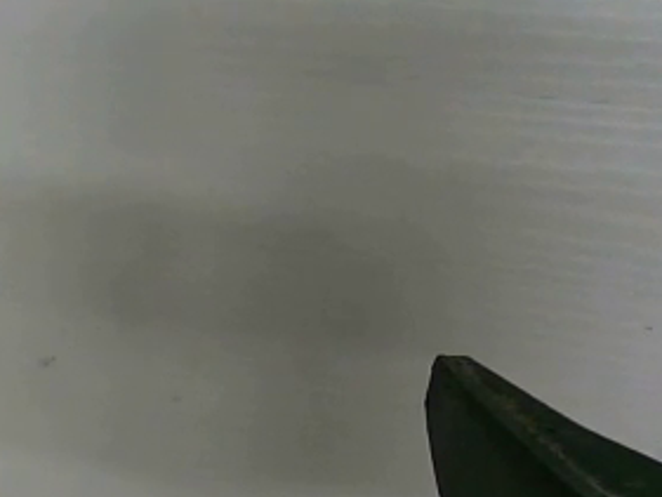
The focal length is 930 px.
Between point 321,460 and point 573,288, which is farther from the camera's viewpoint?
point 321,460

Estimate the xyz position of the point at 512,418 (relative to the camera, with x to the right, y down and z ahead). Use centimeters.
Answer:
(2.2, 2.1, 11.5)

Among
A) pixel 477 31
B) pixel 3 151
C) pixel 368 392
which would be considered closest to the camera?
pixel 477 31

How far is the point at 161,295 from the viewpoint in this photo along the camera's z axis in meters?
0.238

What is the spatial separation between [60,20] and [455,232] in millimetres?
104

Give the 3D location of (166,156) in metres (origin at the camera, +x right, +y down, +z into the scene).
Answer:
(-0.040, -0.022, 0.221)

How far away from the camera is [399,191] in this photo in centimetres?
21.9

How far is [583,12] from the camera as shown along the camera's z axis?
0.199m

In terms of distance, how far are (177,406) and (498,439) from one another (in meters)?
0.150

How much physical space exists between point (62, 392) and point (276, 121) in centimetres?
10.3

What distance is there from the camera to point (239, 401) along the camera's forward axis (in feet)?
0.820

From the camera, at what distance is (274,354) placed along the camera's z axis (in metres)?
0.242

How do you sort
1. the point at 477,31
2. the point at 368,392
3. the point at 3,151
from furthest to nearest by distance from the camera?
1. the point at 368,392
2. the point at 3,151
3. the point at 477,31

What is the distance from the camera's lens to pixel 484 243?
22.3 cm

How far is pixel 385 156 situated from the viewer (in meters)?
0.216

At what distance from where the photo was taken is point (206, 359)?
245 millimetres

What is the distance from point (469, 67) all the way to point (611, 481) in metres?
0.127

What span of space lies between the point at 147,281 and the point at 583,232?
0.348 ft

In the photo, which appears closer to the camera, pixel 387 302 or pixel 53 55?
pixel 53 55

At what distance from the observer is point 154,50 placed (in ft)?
0.689

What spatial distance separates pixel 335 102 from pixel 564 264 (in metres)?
0.066

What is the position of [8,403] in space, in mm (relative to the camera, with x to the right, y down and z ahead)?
(-94, 45, 259)
